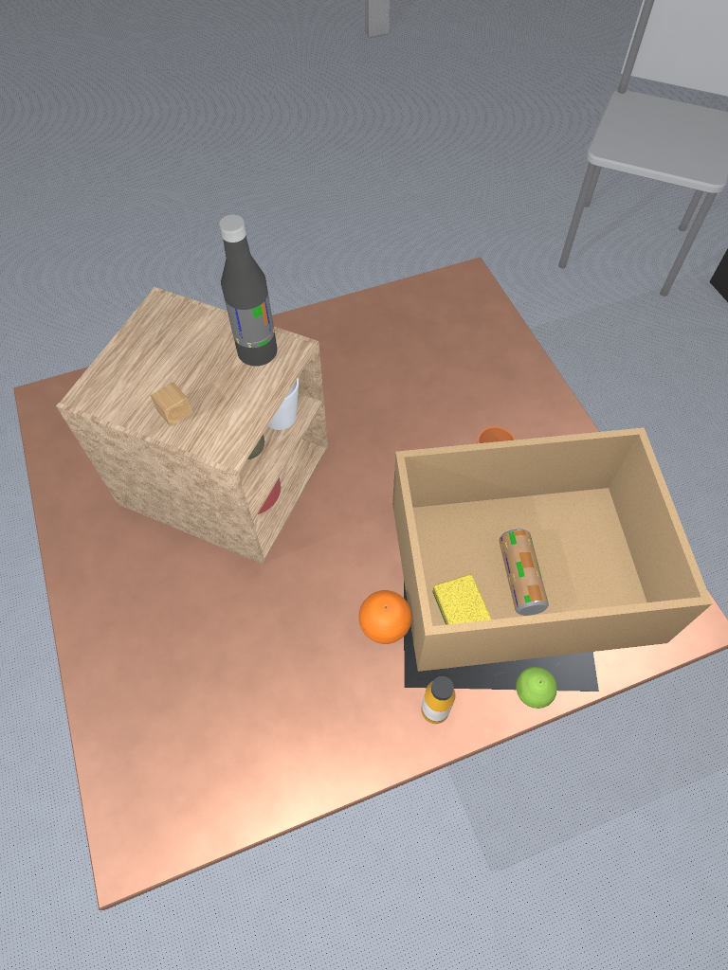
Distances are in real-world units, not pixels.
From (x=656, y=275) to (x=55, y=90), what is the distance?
281.0 cm

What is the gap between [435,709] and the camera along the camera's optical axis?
984 mm

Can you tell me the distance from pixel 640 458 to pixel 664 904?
3.682 ft

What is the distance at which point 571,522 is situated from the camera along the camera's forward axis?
1224mm

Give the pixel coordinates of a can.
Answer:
[523,572]

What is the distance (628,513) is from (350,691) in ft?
1.802

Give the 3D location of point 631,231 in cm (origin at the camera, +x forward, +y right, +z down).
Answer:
(274.4, 104.5, -99.0)

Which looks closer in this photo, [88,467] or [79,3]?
[88,467]

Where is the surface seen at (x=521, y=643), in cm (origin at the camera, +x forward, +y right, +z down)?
(102.9, 23.1, 23.3)

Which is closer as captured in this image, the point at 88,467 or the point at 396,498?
the point at 396,498

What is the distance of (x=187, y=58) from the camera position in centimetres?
340.0

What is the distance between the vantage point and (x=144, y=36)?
3.505 meters

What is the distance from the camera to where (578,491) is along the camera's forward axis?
4.120ft

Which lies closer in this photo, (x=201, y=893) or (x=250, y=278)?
(x=250, y=278)

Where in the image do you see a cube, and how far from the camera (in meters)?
[172,404], 0.960 meters

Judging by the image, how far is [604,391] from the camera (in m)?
2.340

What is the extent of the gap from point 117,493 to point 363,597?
45.8 centimetres

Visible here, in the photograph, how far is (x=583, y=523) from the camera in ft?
4.011

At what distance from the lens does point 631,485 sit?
116.1 centimetres
